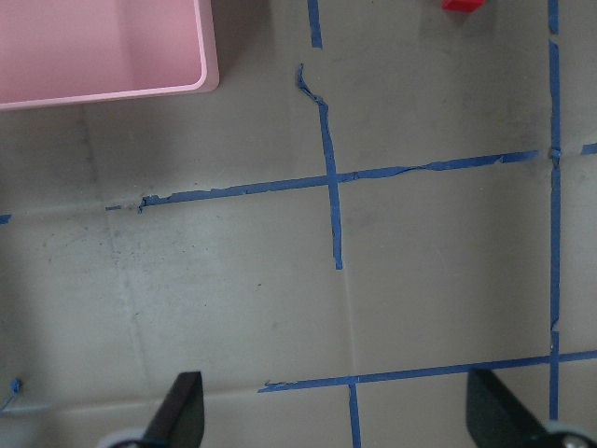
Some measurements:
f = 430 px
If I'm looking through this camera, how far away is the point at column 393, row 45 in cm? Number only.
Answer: 44.1
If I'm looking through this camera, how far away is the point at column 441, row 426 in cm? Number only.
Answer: 53.0
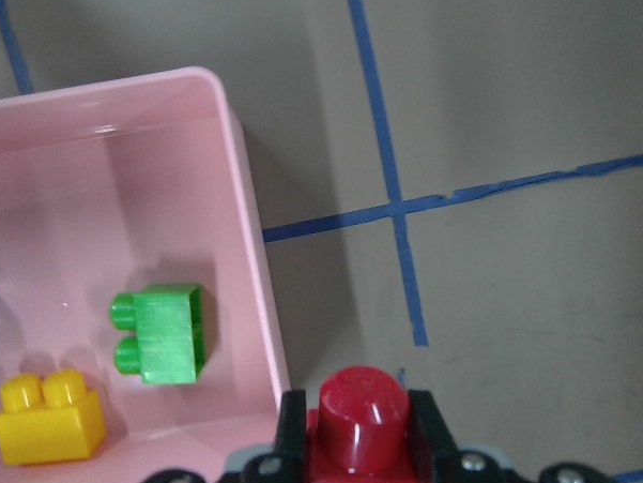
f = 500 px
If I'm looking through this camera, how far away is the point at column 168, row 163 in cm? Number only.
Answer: 35.4
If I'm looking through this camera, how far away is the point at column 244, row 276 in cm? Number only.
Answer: 36.5
